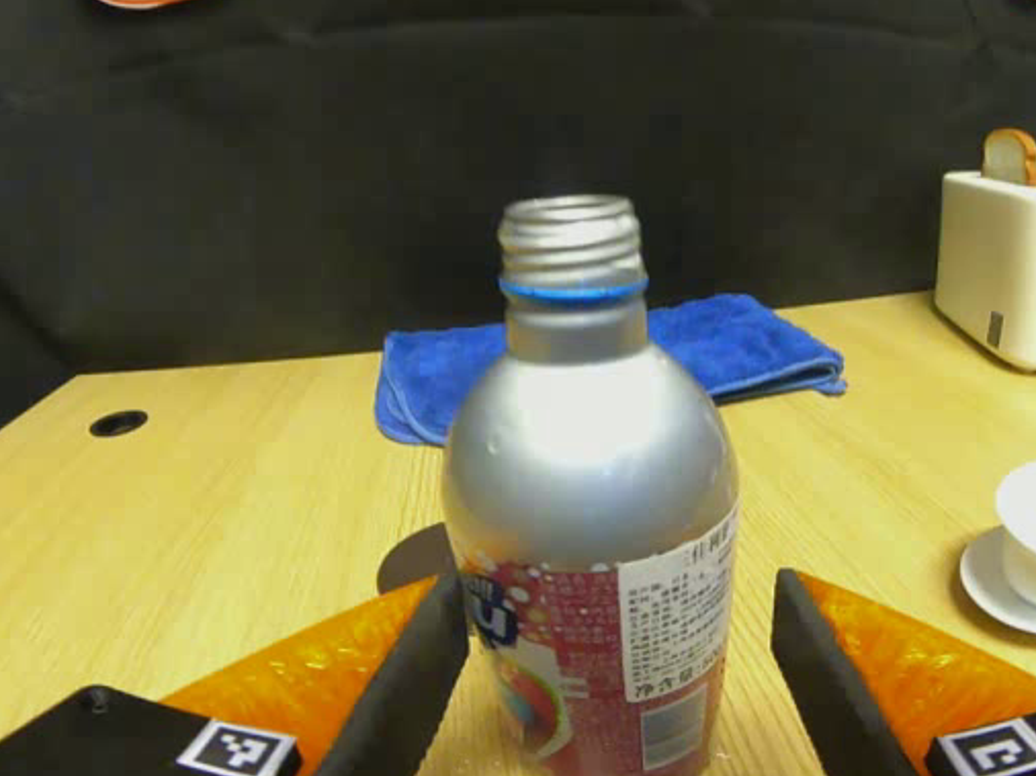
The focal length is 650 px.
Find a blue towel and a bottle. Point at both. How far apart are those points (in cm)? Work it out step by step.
Blue towel: pixel (748, 353), depth: about 50.2 cm
Bottle: pixel (584, 451), depth: about 11.3 cm
Offset across the image: about 11.1 cm
Depth offset = 50.2 - 11.3 = 38.9 cm
Distance = sqrt(offset across the image^2 + depth offset^2) = sqrt(11.1^2 + 38.9^2) = 40.5 cm
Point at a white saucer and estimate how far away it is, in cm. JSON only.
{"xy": [985, 578], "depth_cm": 22.7}
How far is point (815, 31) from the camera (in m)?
0.53
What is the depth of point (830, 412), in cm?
42.7
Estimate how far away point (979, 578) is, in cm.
22.9
